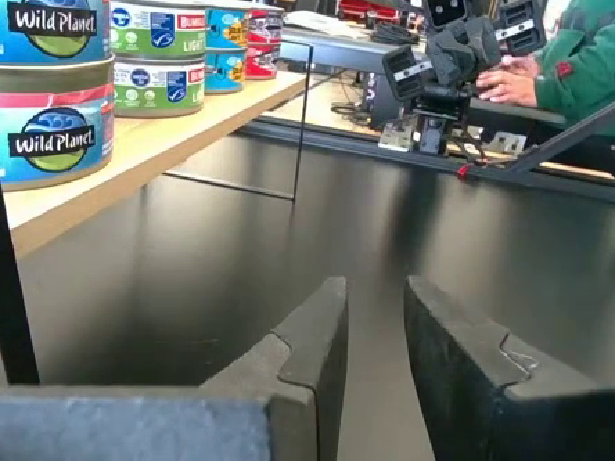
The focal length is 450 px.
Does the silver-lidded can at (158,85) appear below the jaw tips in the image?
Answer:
no
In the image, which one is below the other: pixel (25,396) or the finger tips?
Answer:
pixel (25,396)
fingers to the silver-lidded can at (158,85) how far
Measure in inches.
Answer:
about 8.3 inches
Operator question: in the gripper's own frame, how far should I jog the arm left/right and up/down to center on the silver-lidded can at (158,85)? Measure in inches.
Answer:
4.5 inches left / 1.5 inches up
